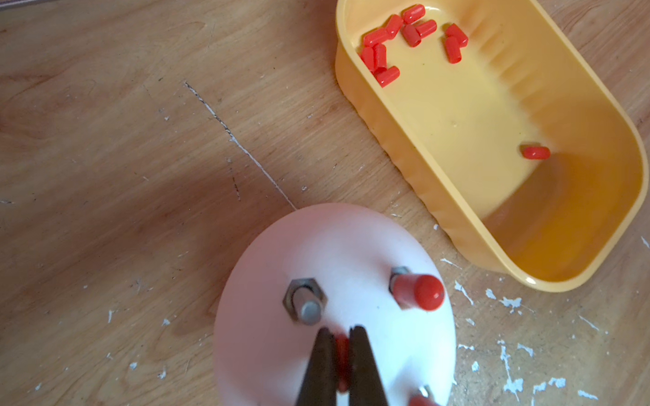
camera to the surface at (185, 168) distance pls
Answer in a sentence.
The surface at (185, 168) sits 22.7 cm from the camera.
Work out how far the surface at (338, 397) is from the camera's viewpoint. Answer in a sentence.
The camera depth at the surface at (338, 397) is 10.4 cm.
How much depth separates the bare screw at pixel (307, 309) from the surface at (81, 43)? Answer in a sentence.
From the viewpoint, the surface at (81, 43) is farther than the bare screw at pixel (307, 309) by approximately 11.8 cm.
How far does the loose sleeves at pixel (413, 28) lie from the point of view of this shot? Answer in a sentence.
The image puts the loose sleeves at pixel (413, 28) at a depth of 26.4 cm.
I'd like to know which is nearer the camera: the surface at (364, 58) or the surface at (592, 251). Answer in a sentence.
Between the surface at (592, 251) and the surface at (364, 58), the nearer to the camera turns out to be the surface at (592, 251).
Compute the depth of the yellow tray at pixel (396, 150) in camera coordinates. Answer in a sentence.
In camera coordinates, the yellow tray at pixel (396, 150) has a depth of 22.8 cm.
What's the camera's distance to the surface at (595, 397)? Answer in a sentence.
The estimated depth of the surface at (595, 397) from the camera is 25.5 cm.
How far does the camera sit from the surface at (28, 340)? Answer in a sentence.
The z-distance from the camera to the surface at (28, 340) is 19.9 cm.
